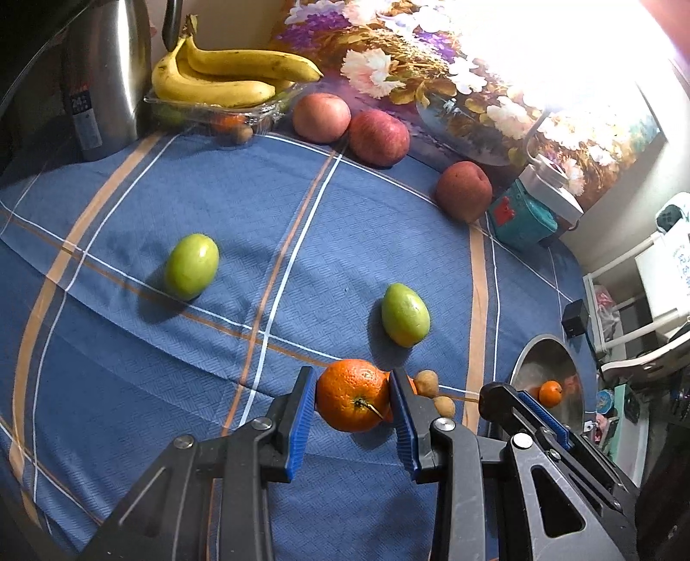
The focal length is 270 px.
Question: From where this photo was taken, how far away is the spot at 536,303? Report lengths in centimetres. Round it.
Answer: Roughly 33 cm.

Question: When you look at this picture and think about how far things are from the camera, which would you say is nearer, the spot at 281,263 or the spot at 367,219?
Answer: The spot at 281,263.

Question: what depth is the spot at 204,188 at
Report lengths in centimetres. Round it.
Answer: Roughly 21 cm.

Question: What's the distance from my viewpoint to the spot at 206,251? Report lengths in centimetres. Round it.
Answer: Roughly 17 cm.

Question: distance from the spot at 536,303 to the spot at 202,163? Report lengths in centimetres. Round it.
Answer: Roughly 48 cm.

